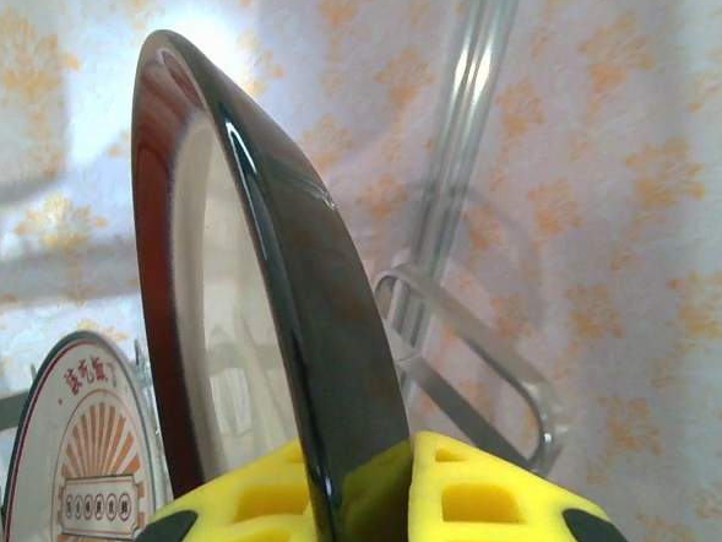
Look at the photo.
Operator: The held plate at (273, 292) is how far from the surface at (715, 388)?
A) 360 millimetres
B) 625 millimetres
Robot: A
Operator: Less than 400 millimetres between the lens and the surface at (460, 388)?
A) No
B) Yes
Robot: A
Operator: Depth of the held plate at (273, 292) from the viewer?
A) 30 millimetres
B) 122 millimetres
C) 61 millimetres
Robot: C
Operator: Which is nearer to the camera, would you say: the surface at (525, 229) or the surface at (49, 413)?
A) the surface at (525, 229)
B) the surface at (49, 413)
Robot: B
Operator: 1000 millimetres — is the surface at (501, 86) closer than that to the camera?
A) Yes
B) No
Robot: A
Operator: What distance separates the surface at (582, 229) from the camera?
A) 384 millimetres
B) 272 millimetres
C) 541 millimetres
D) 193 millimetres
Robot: A
